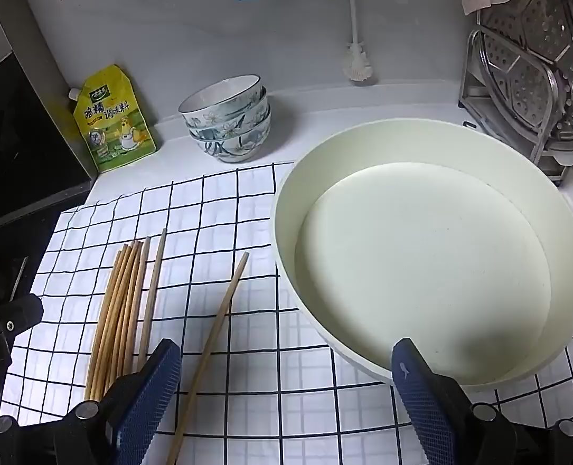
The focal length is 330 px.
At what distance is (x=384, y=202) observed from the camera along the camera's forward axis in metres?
0.34

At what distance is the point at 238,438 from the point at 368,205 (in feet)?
0.85

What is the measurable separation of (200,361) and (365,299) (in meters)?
0.16

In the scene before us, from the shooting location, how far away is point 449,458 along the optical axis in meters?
0.06

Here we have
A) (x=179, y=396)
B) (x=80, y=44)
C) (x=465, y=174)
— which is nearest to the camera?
(x=179, y=396)

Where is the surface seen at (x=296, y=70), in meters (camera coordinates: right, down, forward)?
(0.015, -0.262, 0.479)

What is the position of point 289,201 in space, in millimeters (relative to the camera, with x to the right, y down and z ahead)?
(3, -29, 302)

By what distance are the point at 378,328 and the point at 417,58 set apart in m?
0.45

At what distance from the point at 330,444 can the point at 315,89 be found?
0.49 meters

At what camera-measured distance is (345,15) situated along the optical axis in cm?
40.4

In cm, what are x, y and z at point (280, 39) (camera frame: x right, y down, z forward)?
(-0.9, -29.9, 43.7)

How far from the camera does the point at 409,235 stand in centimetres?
30.4

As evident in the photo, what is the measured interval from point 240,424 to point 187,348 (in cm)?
9.3

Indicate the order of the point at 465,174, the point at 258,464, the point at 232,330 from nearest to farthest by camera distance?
the point at 258,464 < the point at 232,330 < the point at 465,174

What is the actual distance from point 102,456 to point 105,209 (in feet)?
1.49

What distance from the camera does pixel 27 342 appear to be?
30.9 cm

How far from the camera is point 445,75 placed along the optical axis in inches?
18.60

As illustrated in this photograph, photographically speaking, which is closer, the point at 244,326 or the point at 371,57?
the point at 244,326

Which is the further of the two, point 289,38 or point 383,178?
point 289,38

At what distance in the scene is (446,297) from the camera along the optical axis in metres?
0.26

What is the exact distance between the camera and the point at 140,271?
359 millimetres

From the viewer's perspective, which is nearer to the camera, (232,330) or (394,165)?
(232,330)

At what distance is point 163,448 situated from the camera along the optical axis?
0.742ft
